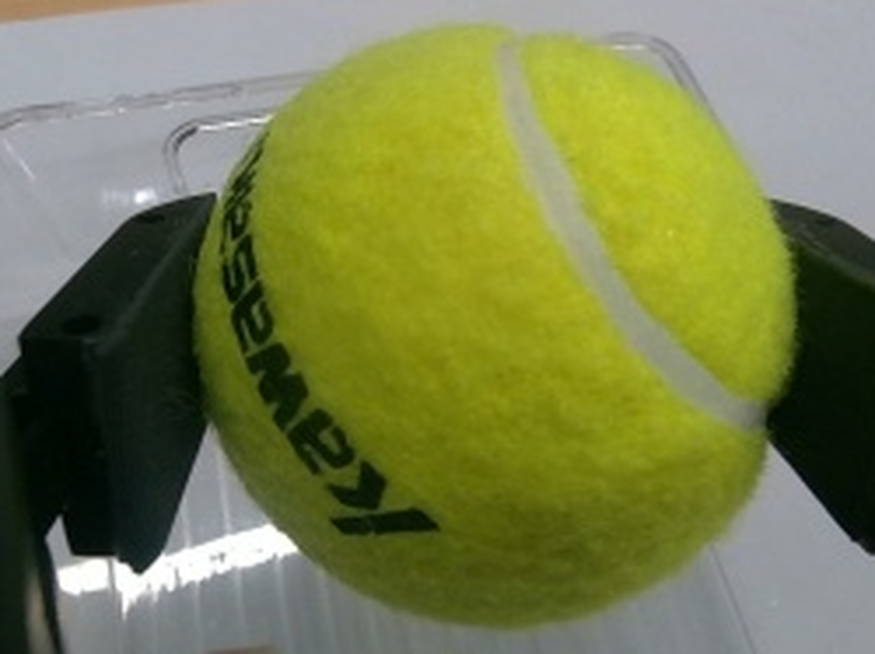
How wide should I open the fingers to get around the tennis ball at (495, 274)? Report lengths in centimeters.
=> 6.7
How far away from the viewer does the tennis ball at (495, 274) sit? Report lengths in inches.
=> 2.7
